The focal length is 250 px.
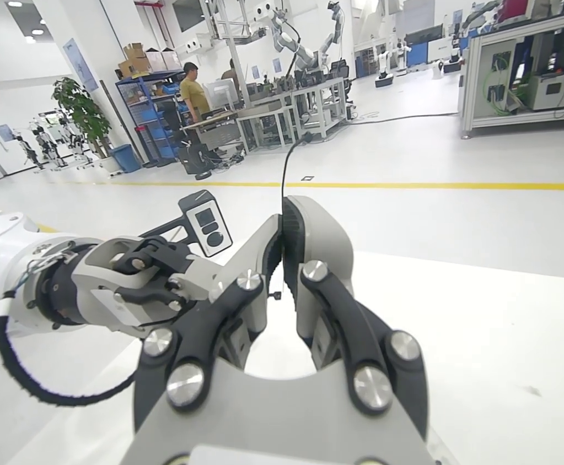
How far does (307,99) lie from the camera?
363.5 cm

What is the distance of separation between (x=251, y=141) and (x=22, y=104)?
5.34 m

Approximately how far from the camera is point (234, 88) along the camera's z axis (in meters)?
3.86

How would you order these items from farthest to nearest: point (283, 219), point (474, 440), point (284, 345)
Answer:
point (284, 345)
point (474, 440)
point (283, 219)

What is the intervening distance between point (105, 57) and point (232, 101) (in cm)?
216.8

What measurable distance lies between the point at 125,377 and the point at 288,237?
408 millimetres

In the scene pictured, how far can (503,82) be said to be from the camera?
2.19 m

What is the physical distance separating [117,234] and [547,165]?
3682 mm

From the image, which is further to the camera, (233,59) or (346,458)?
(233,59)

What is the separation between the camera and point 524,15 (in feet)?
6.50

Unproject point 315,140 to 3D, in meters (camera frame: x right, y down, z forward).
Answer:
(0.526, -1.470, 3.783)

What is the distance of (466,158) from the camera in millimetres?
2132

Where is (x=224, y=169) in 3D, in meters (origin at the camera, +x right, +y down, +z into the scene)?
(-0.855, -0.959, 3.606)

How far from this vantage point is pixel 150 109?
13.502 feet

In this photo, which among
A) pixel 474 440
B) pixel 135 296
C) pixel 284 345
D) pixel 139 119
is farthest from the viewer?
pixel 139 119

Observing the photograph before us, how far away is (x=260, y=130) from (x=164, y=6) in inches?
178.80

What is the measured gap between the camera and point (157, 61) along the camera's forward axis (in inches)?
152.43

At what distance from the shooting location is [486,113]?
7.754ft

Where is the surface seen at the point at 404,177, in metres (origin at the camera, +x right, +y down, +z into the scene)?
(1.089, -0.501, 2.140)

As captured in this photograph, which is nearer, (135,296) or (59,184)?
(135,296)

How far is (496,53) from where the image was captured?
6.867 feet

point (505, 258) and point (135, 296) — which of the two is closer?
point (135, 296)

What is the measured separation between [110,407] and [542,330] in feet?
1.82
